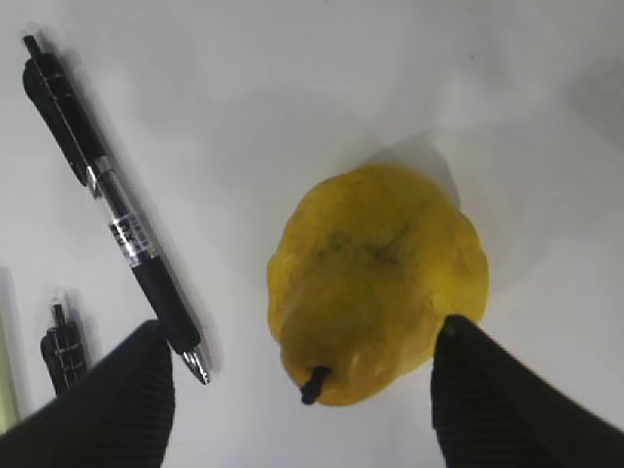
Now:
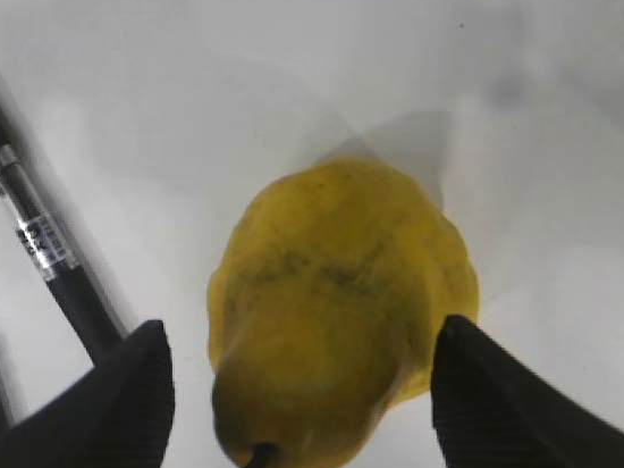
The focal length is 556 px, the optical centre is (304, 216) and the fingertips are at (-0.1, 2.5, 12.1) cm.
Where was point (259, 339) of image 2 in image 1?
[315, 293]
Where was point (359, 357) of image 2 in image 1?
[390, 309]
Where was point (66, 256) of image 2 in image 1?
[148, 247]
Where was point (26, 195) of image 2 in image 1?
[118, 197]
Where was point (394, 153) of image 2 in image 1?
[418, 161]
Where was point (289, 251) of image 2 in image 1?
[335, 233]
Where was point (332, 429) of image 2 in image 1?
[372, 357]
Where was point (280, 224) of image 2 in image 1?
[327, 212]
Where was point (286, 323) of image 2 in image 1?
[335, 282]
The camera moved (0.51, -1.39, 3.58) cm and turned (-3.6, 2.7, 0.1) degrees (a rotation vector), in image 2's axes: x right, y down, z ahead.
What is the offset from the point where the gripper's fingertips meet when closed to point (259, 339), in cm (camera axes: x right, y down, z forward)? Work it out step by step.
Same point in image 1: (315, 293)
Lens distortion: small
Without the rotation = (315, 293) rotated by (3.6, -2.7, -0.1) degrees = (289, 258)
Shift in y = 258 − 339 = -81 px
Pixels from centre = 258 − 216 = 42 px
Depth = (focal length × move down − pixels from centre × move ahead) ÷ shift = (556 × (-1.39) − 42 × 3.58) ÷ (-81) = (-772.84 − 150.36) ÷ (-81) = -923.2 ÷ (-81) = 11.4 cm
Right of the camera = (x − centre x) × depth ÷ focal length = (259 − 304) × 11.4 ÷ 556 = -0.9 cm
Down from the camera = (y − centre y) × depth ÷ focal length = (339 − 216) × 11.4 ÷ 556 = 2.5 cm
From the fingertips = (right, down, depth) − fingertips = (-0.9, 2.5, 11.4) − (-0.1, 2.5, 12.1) = (-0.8, 0.0, -0.7) cm
Between the fingers? yes
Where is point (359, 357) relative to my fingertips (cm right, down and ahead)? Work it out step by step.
Same point in image 1: (390, 309)
Lens distortion: small
Without the rotation = (390, 309) rotated by (3.6, -2.7, -0.1) degrees = (363, 273)
Shift in y = 273 − 357 = -84 px
Pixels from centre = 273 − 216 = 57 px
Depth = (focal length × move down − pixels from centre × move ahead) ÷ shift = (556 × (-1.39) − 57 × 3.58) ÷ (-84) = (-772.84 − 204.06) ÷ (-84) = -976.9 ÷ (-84) = 11.6 cm
Right of the camera = (x − centre x) × depth ÷ focal length = (359 − 304) × 11.6 ÷ 556 = 1.1 cm
Down from the camera = (y − centre y) × depth ÷ focal length = (357 − 216) × 11.6 ÷ 556 = 2.9 cm
From the fingertips = (right, down, depth) − fingertips = (1.1, 2.9, 11.6) − (-0.1, 2.5, 12.1) = (1.2, 0.4, -0.5) cm
Between the fingers? yes
